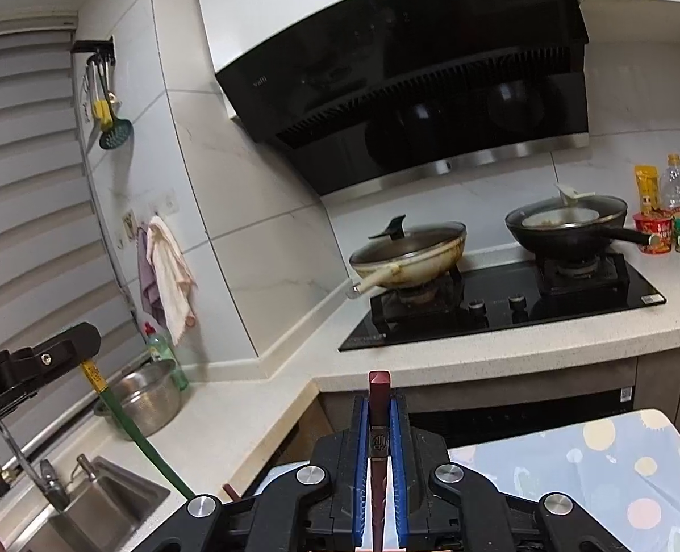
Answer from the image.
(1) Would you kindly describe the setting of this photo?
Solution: It is a home kitchen with a stove, a range hood and a sink.
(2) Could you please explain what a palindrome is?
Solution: A palindrome is a word or phrase that reads the same forwards and backwards, such as "level".
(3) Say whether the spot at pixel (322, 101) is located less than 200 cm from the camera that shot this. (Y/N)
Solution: Y
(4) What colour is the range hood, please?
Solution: Black
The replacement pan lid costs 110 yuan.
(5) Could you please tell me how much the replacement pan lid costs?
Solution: 110 yuan
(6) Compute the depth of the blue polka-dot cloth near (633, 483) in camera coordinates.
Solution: The depth is 26.2 cm.
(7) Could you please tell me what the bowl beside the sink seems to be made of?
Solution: Shiny metal
